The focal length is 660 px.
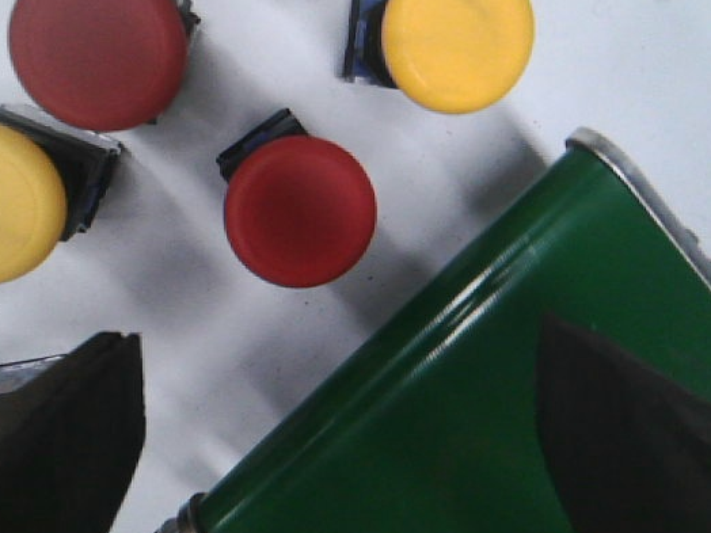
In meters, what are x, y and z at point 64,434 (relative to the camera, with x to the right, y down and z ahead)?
(-0.037, 0.021, 0.086)

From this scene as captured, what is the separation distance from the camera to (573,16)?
0.780 feet

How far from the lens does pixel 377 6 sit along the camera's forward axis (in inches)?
7.69

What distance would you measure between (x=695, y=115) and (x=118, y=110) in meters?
0.21

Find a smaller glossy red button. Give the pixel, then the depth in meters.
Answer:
(300, 212), 0.164 meters

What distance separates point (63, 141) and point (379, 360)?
0.11 meters

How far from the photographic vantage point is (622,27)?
0.795ft

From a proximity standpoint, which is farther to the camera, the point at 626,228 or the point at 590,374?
the point at 626,228

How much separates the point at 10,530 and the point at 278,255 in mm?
100

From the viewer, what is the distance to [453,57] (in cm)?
16.1

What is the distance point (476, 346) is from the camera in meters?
0.19

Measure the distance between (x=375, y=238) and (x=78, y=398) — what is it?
0.16 m

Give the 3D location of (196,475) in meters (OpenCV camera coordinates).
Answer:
(-0.060, 0.079, 0.258)

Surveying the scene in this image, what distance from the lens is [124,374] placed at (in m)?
0.11

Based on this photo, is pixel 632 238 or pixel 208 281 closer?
pixel 632 238

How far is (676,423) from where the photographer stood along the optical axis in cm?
8.1

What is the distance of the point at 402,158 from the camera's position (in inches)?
9.42

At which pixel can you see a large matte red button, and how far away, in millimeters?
(99, 42), 145 millimeters
